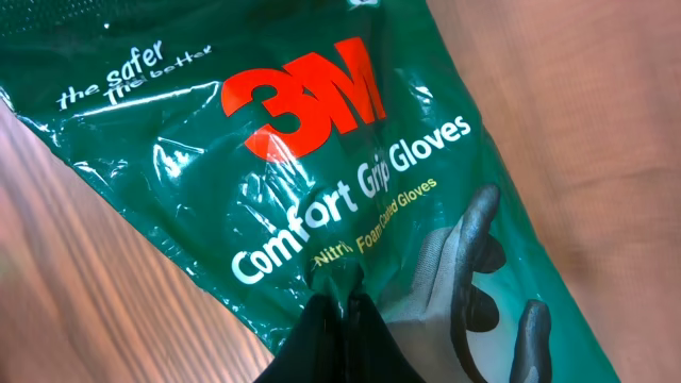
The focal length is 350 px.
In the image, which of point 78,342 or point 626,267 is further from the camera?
point 78,342

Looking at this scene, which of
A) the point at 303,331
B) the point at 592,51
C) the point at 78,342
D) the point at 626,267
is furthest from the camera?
the point at 78,342

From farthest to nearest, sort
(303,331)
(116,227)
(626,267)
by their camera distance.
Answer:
(116,227) → (626,267) → (303,331)

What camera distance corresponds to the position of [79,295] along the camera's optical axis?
22.5 cm

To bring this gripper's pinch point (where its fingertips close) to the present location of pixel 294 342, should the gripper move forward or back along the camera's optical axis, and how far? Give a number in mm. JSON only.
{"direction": "back", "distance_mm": 28}

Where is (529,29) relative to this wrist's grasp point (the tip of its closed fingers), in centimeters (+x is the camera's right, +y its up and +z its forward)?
(9.2, 11.3, 7.0)

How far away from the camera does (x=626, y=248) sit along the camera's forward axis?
0.18 meters

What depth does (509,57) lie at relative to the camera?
0.17 meters

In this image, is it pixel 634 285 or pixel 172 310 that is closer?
pixel 634 285

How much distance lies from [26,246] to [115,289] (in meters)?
0.06

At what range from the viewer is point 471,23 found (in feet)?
0.55

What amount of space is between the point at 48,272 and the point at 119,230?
6.4 centimetres

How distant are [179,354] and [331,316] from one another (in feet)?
0.64

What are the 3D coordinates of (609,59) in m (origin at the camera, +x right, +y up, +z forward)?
(0.129, 0.064, 0.165)

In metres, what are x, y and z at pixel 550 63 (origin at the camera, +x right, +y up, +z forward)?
(0.102, 0.063, 0.168)

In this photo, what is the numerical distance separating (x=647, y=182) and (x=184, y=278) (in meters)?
0.26

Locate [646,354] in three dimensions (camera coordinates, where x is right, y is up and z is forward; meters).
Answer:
(0.175, -0.093, 0.197)

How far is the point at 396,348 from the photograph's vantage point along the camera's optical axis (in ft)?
0.21

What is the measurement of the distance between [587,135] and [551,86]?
0.104 ft

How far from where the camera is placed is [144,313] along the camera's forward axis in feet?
0.73

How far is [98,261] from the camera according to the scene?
8.57 inches

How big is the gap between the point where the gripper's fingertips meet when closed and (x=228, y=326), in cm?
15.1

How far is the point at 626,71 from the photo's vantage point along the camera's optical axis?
0.542 feet

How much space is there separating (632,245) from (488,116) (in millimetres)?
106

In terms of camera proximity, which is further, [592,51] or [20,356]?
[20,356]

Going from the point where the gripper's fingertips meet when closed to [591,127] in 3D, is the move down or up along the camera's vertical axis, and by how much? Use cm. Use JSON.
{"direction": "up", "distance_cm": 6.7}

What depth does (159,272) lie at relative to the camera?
215 millimetres
